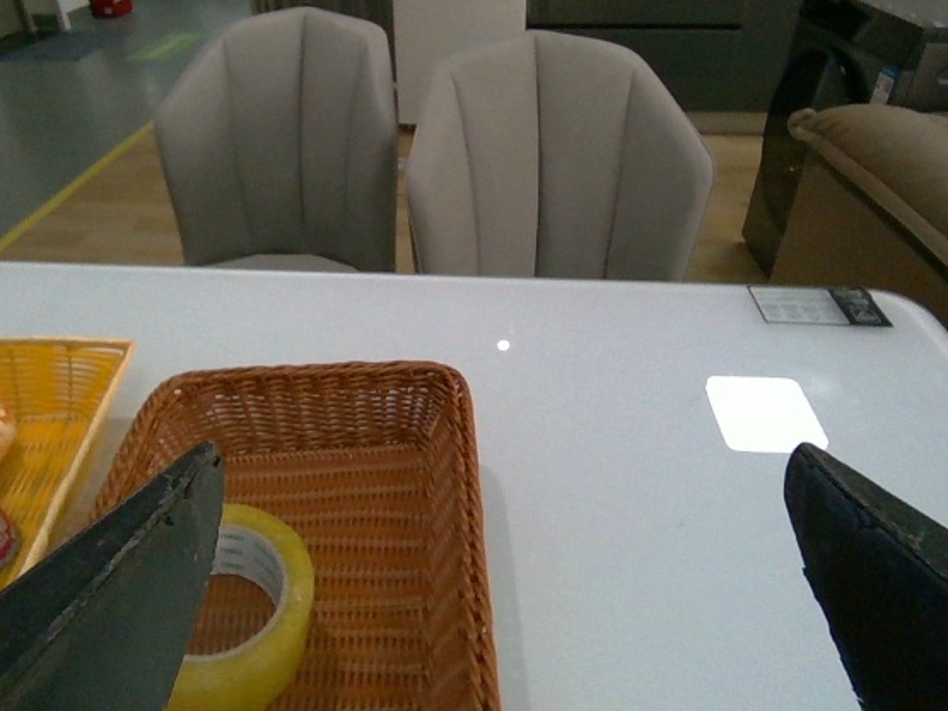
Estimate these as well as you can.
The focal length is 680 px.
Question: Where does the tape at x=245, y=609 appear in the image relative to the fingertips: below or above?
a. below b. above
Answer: a

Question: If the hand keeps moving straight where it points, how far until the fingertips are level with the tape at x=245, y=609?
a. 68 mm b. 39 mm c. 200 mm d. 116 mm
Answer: c

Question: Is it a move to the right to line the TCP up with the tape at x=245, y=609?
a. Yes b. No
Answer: b

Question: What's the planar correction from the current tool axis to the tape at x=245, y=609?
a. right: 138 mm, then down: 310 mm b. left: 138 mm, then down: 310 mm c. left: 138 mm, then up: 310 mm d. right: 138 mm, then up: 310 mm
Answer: b

